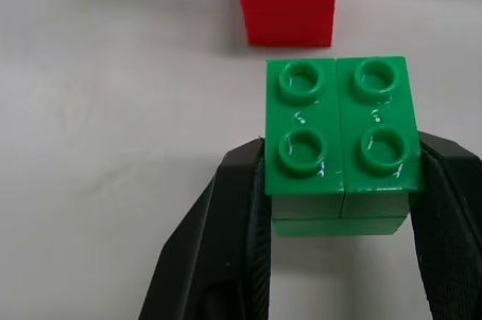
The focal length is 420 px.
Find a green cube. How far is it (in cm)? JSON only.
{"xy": [305, 174], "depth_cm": 8.2}
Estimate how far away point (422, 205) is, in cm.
8.7
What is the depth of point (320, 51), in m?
0.153
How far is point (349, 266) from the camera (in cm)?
11.4
